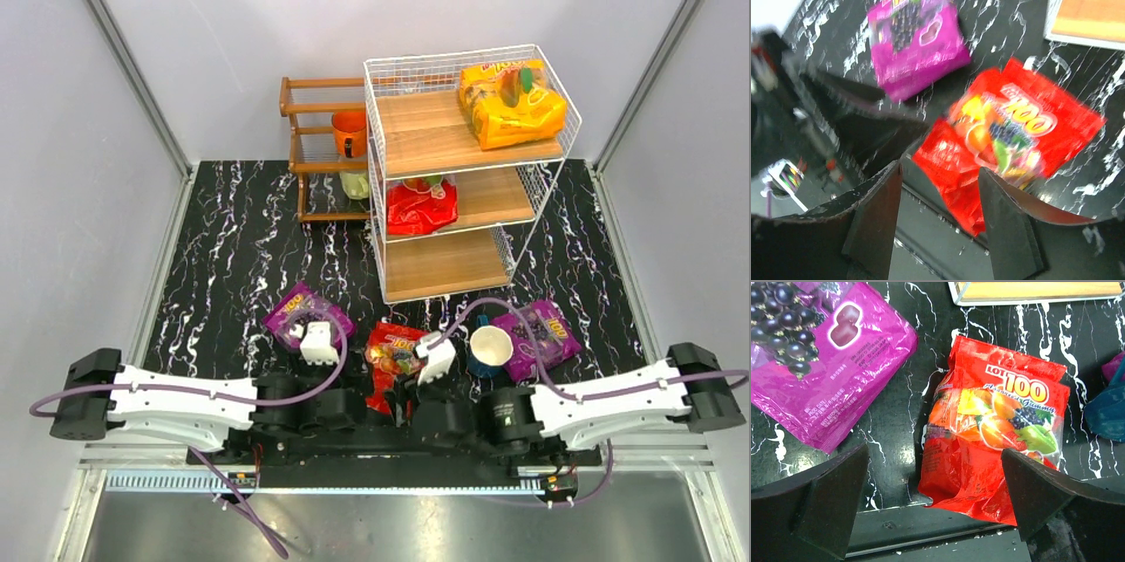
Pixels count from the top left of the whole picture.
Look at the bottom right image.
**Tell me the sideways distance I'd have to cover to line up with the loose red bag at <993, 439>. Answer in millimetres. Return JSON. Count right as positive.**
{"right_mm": 53}

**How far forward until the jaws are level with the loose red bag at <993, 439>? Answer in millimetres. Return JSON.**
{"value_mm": 45}

